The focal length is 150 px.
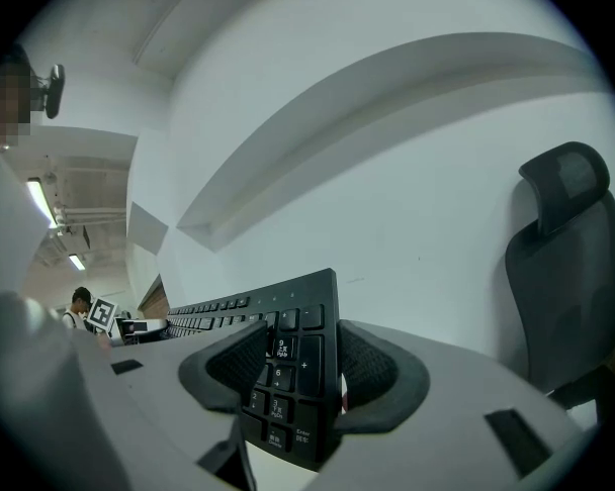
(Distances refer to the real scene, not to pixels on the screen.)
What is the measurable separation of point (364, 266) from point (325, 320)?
33.5 centimetres

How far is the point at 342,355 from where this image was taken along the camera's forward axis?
9.4cm

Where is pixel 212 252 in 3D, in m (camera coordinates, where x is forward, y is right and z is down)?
(0.671, -0.460, 0.033)

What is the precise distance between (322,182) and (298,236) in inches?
7.19

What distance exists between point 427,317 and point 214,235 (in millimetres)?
878

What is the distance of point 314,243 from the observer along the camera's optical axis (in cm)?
46.2

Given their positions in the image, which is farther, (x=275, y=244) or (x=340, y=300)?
(x=275, y=244)

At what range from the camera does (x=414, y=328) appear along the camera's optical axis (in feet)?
1.150

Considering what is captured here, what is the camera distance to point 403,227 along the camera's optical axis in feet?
1.154

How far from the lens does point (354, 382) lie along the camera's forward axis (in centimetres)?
7.7

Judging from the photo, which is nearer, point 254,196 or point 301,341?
point 301,341

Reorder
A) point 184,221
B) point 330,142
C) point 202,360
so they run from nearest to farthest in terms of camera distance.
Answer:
point 202,360 → point 330,142 → point 184,221

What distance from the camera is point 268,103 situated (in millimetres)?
285

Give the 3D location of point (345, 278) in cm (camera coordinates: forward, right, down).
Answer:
(42.9, 11.0, 9.5)

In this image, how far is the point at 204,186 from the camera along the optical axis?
1.367ft

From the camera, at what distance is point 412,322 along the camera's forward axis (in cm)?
35.3

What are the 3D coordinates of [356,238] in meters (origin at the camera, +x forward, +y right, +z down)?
(0.407, 0.135, -0.018)

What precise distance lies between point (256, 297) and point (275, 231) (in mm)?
406

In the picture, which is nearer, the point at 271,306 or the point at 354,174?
the point at 271,306

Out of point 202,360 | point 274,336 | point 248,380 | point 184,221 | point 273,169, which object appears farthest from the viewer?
point 184,221

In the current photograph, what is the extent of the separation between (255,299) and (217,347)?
0.065 meters

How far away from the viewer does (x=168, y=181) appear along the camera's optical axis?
551 mm

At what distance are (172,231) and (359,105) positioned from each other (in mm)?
842
